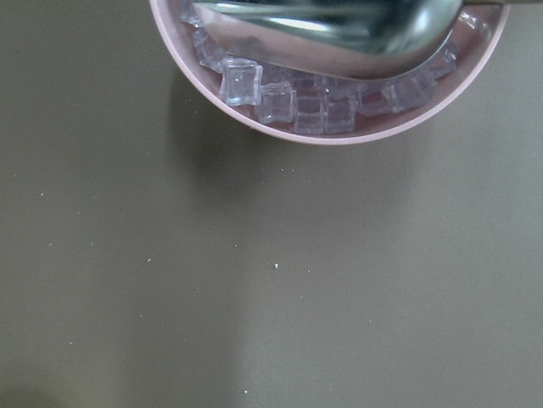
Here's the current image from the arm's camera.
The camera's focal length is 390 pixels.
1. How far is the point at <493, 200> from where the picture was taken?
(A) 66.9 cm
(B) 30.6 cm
(B)
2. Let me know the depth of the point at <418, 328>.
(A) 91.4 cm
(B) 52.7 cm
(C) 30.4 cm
(C)
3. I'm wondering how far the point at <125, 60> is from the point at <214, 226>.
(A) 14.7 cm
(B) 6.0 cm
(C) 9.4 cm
(A)
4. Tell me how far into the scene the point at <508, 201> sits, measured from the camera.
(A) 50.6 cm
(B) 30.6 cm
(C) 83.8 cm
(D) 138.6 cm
(B)
